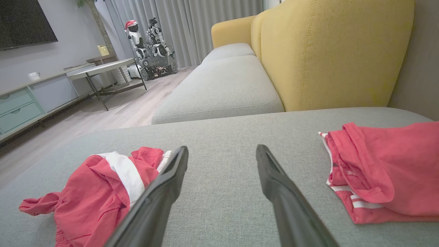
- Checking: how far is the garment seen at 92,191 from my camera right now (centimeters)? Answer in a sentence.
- The distance between the lens and the garment seen at 92,191 is 24.6 cm.
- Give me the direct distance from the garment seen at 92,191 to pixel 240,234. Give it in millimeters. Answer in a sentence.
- The Euclidean distance from the garment seen at 92,191 to pixel 240,234 measures 221 mm.
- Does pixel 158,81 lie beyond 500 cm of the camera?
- nope
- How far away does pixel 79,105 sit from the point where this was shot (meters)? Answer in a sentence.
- From where the picture was taken, pixel 79,105 is about 2.495 m away.
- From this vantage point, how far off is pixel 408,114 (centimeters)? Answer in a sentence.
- From the lens, pixel 408,114 is about 39.7 cm away.
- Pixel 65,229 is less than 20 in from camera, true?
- yep
